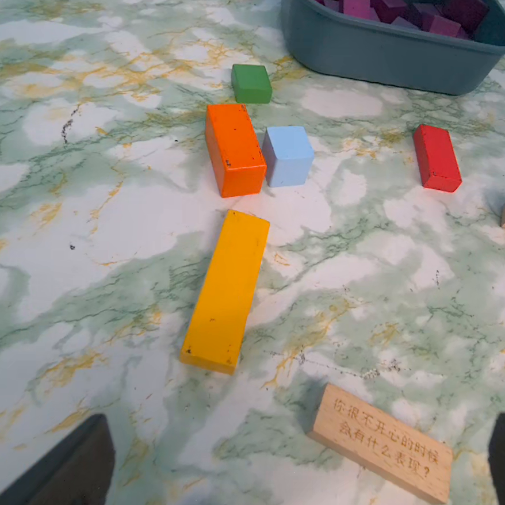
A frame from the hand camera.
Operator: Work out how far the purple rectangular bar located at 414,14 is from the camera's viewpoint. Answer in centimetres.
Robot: 45.3 cm
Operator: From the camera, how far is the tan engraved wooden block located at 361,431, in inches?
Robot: 8.0 in
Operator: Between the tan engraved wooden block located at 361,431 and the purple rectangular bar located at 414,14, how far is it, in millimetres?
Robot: 425 mm
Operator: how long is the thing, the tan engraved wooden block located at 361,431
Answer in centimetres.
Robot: 7.4 cm
